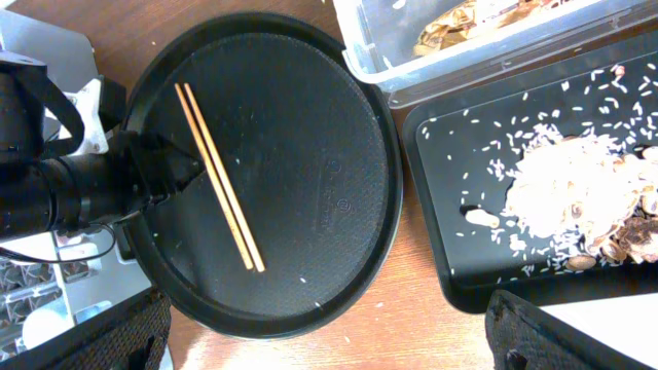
side shift to align with the black rectangular tray at pixel <474, 261> (cm; count left as positive):
-14.0
the chopstick at pixel <216, 183> along-axis offset from the gripper tips (cm):
29.1
L/R of the chopstick at pixel <216, 183> w.r.t. gripper:
left
